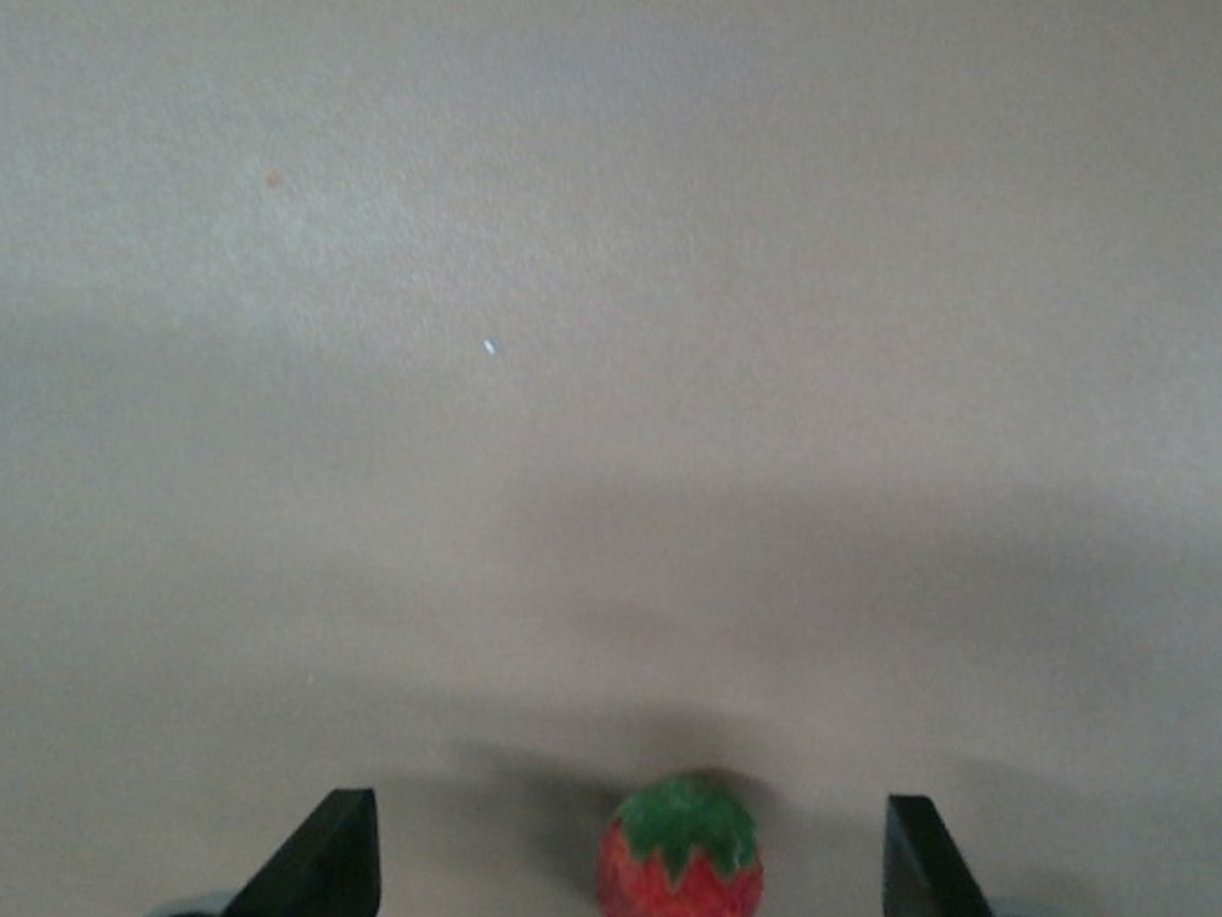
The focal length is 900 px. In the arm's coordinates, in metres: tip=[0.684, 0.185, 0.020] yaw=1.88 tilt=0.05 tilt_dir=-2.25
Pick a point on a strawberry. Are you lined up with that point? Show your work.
Strawberry: at (680, 857)
Going straight down, the gripper lands at: (644, 795)
Offset right in the picture: about 0.007 m
Offset up in the picture: about -0.008 m
Picture right, in the arm's axes = (cos(yaw), sin(yaw)) = (cos(1.88), sin(1.88)) = (-0.304, 0.953)
Picture up, in the arm's axes = (-sin(yaw), cos(yaw)) = (-0.953, -0.304)
Move = offset right * picture right + offset up * picture up = 0.007 * (-0.304, 0.953) + (-0.008) * (-0.953, -0.304) = (0.005, 0.009) m
New position = tip + move = (0.684, 0.185) + (0.005, 0.009) = (0.689, 0.194) m
Length of the move = sqrt(0.005^2 + 0.009^2) = 0.010 m
Lined up (within 0.02 m)? 0.010 < 0.02, so yes
